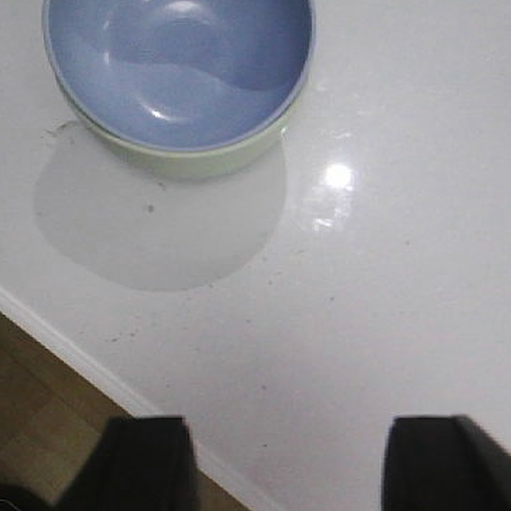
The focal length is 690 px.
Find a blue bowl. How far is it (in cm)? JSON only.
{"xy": [179, 54], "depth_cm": 40.4}
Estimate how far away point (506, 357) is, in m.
0.367
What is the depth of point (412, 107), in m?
0.429
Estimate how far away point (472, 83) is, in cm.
43.8
